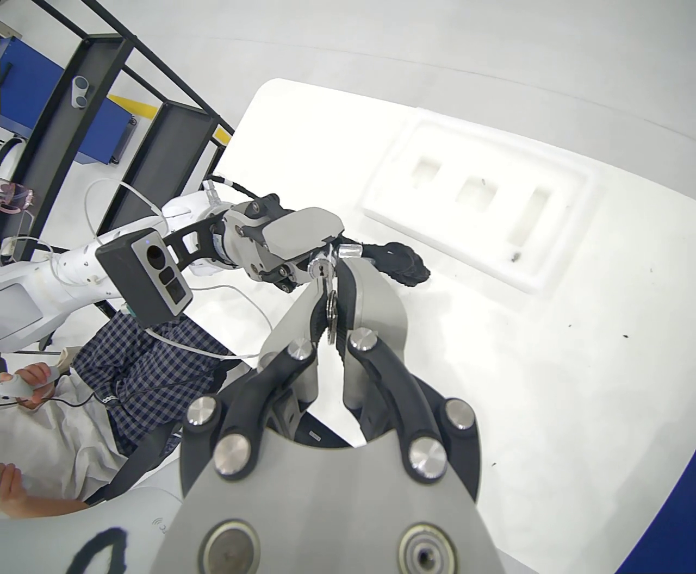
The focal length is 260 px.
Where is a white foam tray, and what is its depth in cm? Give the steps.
Pixel: (392, 179)
Edge pixels: (451, 256), (510, 134)
Size in pixels = √((510 − 451)² + (256 − 134)²) = 136 px
Physical size ≈ 22.1 cm
Distance from the camera = focal length × physical size / size in pixels = 260 × 22.1 / 136 = 42.2 cm
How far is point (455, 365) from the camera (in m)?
0.409
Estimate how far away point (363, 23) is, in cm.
128.3
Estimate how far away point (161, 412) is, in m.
0.630
